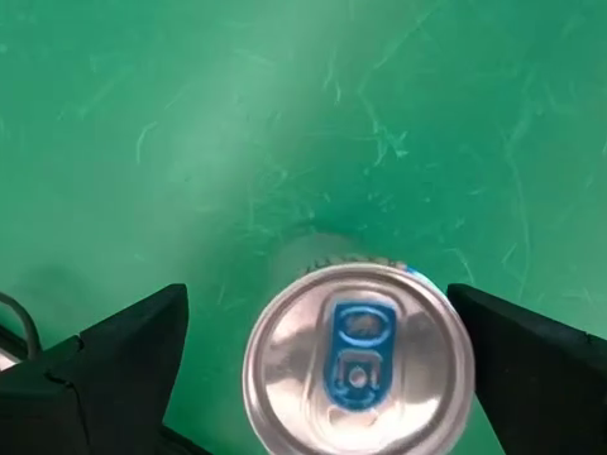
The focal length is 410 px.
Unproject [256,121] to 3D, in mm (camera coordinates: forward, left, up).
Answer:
(211, 25, 55)

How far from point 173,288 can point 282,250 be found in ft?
0.36

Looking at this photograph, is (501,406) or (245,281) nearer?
(501,406)

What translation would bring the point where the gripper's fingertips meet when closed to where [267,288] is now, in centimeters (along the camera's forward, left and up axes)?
(9.7, 2.2, -1.1)

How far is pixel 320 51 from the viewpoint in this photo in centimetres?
21.4

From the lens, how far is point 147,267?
202 millimetres

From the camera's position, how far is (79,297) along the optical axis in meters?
0.20

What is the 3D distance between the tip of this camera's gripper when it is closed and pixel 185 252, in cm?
11.5

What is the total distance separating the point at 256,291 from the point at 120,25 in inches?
5.97

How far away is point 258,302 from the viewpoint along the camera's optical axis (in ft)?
0.68

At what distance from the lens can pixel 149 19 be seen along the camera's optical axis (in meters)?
0.20

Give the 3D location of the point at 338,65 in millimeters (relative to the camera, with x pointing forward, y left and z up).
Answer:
(213, -17, 84)

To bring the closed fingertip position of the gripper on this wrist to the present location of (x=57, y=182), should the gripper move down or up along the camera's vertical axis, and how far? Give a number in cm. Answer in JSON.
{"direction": "up", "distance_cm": 4.2}

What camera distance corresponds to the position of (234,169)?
21.0cm

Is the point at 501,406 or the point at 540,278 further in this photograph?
the point at 540,278

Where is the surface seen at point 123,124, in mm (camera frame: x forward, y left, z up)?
(201, 91, 52)

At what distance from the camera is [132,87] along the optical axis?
202mm

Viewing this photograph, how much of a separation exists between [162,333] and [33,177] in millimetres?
156

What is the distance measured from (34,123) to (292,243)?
142mm

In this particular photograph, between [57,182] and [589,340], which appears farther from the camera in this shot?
[57,182]

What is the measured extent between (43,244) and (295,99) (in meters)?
0.15

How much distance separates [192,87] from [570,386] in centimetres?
19.7

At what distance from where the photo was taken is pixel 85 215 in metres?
0.20

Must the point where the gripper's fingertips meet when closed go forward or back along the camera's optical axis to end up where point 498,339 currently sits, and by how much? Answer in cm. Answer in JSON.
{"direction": "back", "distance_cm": 2.3}

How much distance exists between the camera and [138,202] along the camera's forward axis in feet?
0.66
